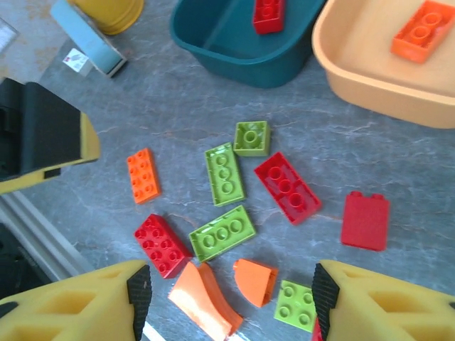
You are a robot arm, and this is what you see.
Drag the orange tub seen at <354, 32> horizontally toward the nearest side edge of the frame. Which of its sides is at the front, right or left? -> right
If the lime green lego seen at <225, 232> and the small orange plastic brick seen at <427, 28> are sorted by x with reverse=False, which ends up last, the lime green lego seen at <225, 232> or the small orange plastic brick seen at <427, 28>? -> the small orange plastic brick
To check whether a tray fits between them, you run a ruler from the small orange plastic brick seen at <427, 28> toward the lime green lego seen at <225, 232>. Which way in the picture does it point, left or right? -> left
Which way should a virtual pan shift the view, left or right, so that the orange tub seen at <354, 32> drifts toward the edge? -> left
